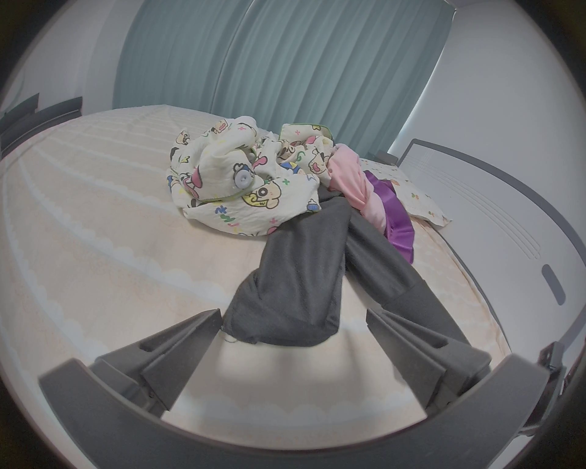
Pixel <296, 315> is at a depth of 11 cm.
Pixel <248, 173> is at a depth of 13 cm.
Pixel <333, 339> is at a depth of 12 cm.
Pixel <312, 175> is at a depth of 19 cm.
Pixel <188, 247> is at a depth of 13 cm.
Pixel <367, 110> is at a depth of 110 cm.
